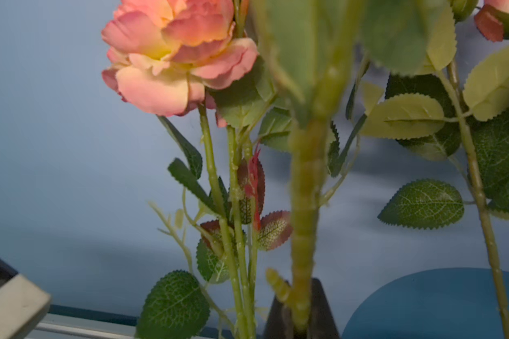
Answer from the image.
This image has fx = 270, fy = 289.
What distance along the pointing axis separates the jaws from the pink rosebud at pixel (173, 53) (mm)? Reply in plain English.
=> 58 mm from the fingertips.
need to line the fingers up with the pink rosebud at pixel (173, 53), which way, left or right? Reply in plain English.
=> Confirmed: left.
